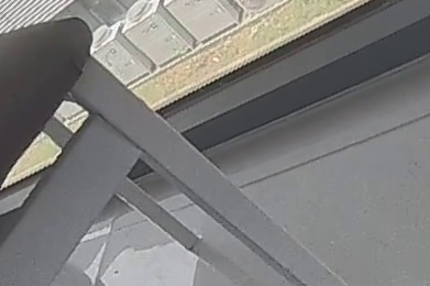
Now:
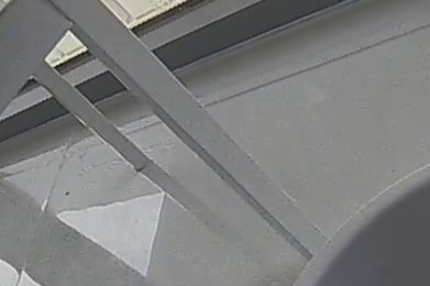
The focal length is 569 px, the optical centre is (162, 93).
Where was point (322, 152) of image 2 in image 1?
[377, 230]
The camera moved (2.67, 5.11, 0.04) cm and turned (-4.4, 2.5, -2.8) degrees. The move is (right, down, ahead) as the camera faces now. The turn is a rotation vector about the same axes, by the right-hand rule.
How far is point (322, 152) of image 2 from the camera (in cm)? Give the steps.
Match in image 1: (377, 230)
Lens distortion: too large to triangulate
Depth ≈ 62.2 cm
